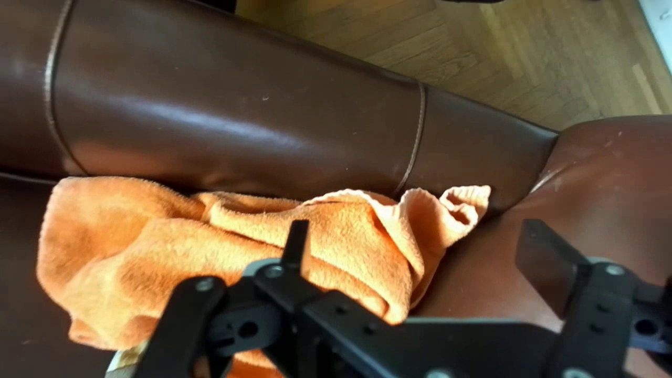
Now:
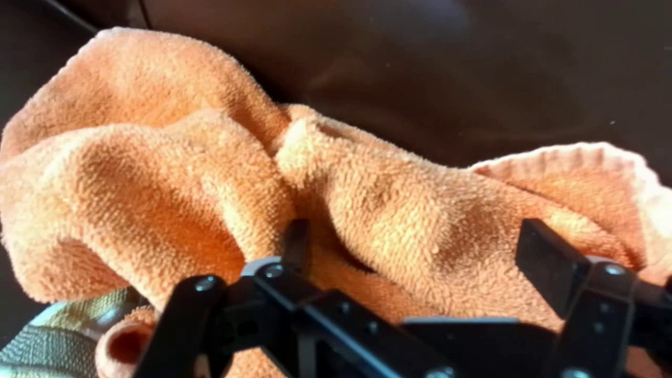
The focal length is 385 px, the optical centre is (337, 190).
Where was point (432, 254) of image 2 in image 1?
hidden
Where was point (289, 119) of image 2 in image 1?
[203, 205]
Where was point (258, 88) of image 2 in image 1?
[178, 195]
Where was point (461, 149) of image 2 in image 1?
[297, 190]
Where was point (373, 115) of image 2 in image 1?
[246, 186]
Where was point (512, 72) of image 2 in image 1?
[298, 159]
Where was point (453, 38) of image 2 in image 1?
[265, 154]
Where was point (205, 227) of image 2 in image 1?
hidden
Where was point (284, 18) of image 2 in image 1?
[178, 162]
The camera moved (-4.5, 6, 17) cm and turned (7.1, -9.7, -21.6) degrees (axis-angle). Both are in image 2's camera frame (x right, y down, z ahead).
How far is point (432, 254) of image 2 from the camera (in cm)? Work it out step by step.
In image 1: hidden, so can't triangulate
Depth by eye ≈ 15.2 cm
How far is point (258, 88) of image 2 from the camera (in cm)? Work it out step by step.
In image 1: (178, 195)
Lens distortion: small
Corrected for the turn = (178, 195) rotated by (-7.1, 9.7, 21.6) degrees = (249, 196)
Disparity in y = 196 - 88 = 108 px
Pixels from centre = 196 - 190 = 6 px
Depth = (focal length × move down - pixels from centre × move ahead) / disparity = (385 × 6 - 6 × 17) / 108 = (2310 - 102) / 108 = 2208 / 108 = 20.4 cm
